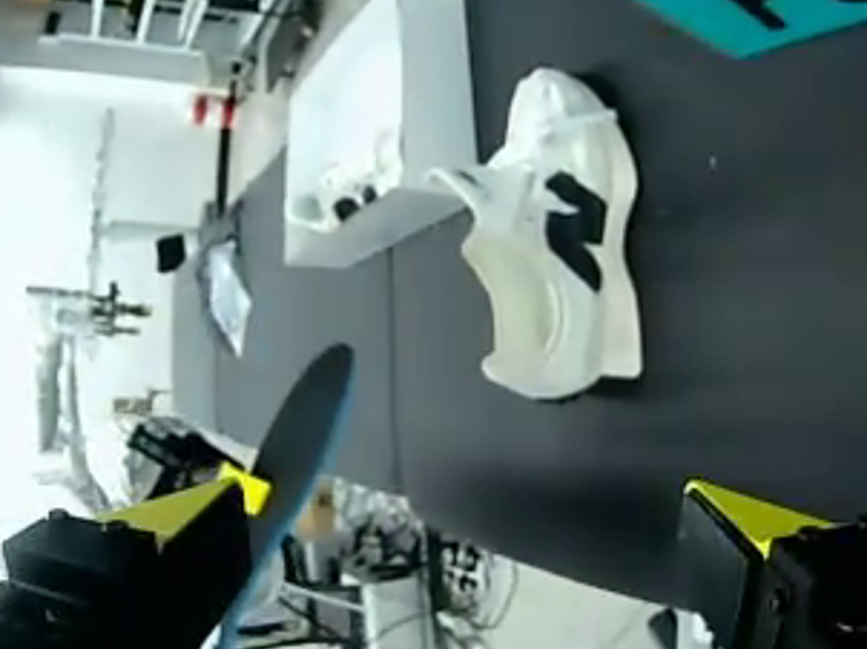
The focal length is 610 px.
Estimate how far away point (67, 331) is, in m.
1.505
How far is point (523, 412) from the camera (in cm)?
59.9
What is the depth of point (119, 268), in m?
3.896
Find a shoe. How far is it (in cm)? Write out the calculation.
Position in the image: (549, 202)
Endpoints: (462, 257), (629, 213)
Size in pixels = √((629 − 462)² + (257 − 213)²) = 173 px
Actual size ≈ 14.2 cm
Distance from the camera = focal length × actual size / size in pixels = 610 × 14.2 / 173 = 50.1 cm
